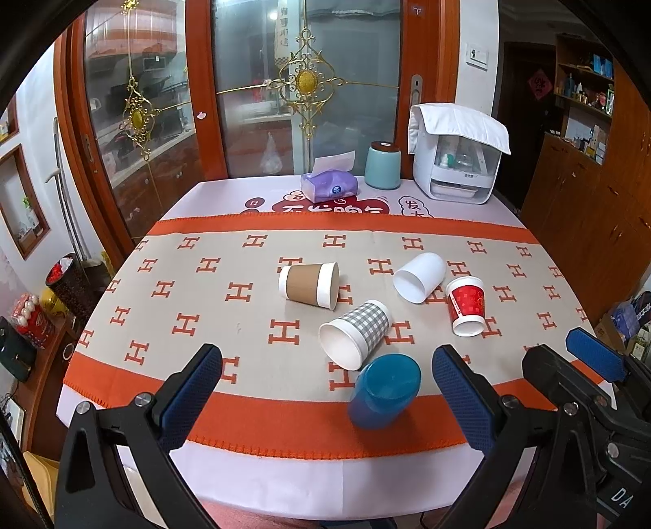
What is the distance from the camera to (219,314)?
0.391 meters

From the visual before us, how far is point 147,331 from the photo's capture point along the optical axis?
1.169ft

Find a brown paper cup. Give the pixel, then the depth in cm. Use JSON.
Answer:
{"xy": [309, 283], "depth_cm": 37.1}

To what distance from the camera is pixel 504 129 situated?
51.3cm

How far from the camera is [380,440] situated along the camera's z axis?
253 millimetres

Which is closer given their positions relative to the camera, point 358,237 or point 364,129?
point 358,237

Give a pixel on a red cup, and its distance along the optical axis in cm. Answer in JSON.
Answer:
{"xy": [467, 304], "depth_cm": 33.5}

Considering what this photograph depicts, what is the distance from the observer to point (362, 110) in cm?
68.9

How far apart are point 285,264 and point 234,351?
201mm

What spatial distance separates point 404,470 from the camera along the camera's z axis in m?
0.221

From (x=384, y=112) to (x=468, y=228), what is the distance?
468mm

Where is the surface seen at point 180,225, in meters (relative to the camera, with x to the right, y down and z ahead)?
(-0.391, -0.139, 0.595)

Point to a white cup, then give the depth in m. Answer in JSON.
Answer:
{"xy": [419, 277], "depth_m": 0.376}

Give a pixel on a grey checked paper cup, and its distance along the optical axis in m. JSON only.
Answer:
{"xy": [356, 339], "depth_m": 0.287}

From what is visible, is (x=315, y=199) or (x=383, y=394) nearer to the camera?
(x=383, y=394)

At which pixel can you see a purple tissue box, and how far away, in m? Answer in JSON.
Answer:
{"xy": [329, 187], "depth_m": 0.644}

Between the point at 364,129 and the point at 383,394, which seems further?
the point at 364,129

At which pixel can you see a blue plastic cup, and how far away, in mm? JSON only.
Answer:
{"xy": [385, 390], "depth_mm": 209}

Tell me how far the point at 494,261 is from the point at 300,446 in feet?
1.792

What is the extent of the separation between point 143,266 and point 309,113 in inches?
26.47

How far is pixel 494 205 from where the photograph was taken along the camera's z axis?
0.704m

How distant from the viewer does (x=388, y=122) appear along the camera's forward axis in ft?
2.345

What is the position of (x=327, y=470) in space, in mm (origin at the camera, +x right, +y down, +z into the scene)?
(4, 225, 227)
